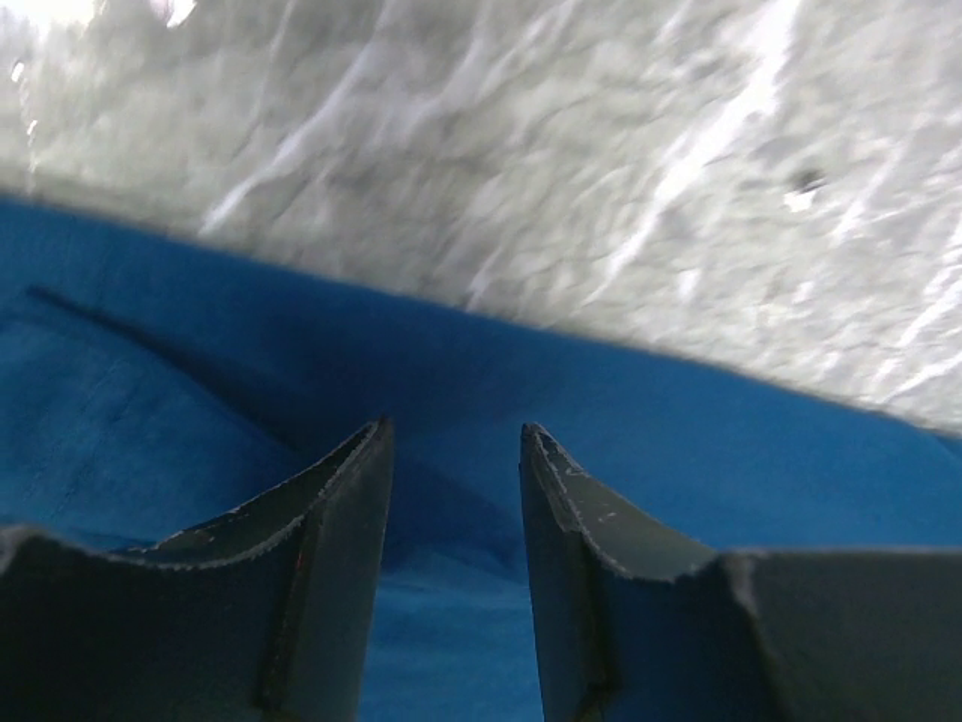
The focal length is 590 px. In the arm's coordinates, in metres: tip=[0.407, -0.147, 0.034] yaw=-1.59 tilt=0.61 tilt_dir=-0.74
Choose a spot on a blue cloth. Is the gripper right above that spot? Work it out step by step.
Blue cloth: pixel (737, 459)
Where the gripper would land: (436, 410)
Gap right in the picture ≈ 0.124 m
Gap up in the picture ≈ -0.052 m
Picture right, in the arm's axes = (cos(yaw), sin(yaw)) = (cos(-1.59), sin(-1.59)) = (-0.019, -1.000)
Picture up, in the arm's axes = (-sin(yaw), cos(yaw)) = (1.000, -0.019)
Move = gap right * picture right + gap up * picture up = 0.124 * (-0.019, -1.000) + (-0.052) * (1.000, -0.019) = (-0.054, -0.123) m
Target = tip + move = (0.407, -0.147) + (-0.054, -0.123) = (0.353, -0.270) m
Length of the move = sqrt((-0.054)^2 + (-0.123)^2) = 0.134 m
Lined up (within 0.02 m)? 0.134 >= 0.02, so no
